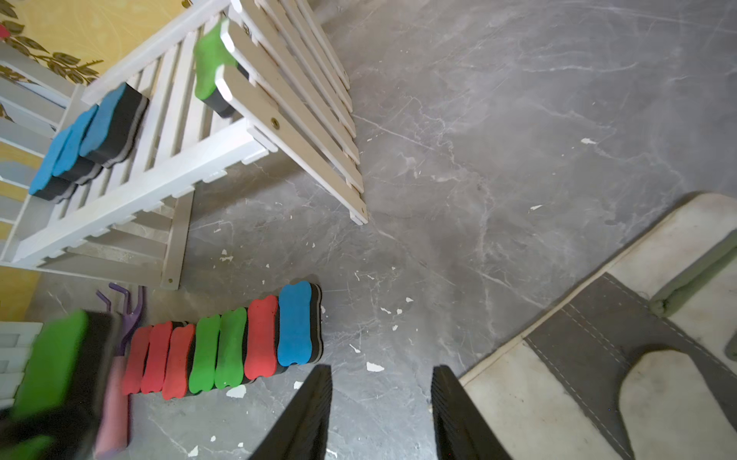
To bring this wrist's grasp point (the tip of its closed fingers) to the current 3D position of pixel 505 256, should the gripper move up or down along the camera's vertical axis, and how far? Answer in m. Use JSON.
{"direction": "up", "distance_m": 0.032}

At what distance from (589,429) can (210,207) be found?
45.8cm

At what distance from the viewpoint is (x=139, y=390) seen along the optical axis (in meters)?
0.295

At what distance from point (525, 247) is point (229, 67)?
0.757ft

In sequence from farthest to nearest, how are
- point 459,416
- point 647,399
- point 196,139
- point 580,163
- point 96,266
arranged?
point 96,266 > point 580,163 > point 196,139 > point 647,399 > point 459,416

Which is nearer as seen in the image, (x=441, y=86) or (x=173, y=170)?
(x=173, y=170)

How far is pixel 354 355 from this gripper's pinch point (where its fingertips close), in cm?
15.1

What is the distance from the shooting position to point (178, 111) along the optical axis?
8.75 inches

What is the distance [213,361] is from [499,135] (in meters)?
0.358

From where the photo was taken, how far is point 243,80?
13.8cm

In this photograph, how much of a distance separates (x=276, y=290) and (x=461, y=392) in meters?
0.252

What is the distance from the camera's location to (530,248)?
0.690ft

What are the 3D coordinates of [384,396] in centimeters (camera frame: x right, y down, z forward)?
(0.7, 12.8, 21.6)

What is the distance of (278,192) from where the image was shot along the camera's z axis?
13.25 inches

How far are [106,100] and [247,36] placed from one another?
199 millimetres

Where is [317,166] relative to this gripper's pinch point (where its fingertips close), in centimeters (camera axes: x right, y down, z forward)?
(-4.4, -9.5, 9.4)

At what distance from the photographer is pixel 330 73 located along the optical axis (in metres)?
0.286

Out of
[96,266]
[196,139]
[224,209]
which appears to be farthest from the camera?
[224,209]

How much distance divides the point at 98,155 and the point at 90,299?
350mm

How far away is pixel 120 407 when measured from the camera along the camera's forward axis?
30.9cm

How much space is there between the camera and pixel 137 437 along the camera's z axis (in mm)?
298

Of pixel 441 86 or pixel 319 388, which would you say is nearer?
pixel 319 388

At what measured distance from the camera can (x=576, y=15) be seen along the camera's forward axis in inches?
10.23

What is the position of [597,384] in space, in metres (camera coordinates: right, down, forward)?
(0.142, 0.092, 0.166)

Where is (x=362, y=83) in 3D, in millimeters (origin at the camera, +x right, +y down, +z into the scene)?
(-18, -183, 342)

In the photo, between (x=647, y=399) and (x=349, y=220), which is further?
(x=349, y=220)

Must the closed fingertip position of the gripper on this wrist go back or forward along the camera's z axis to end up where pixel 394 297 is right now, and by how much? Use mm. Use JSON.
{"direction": "forward", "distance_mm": 143}
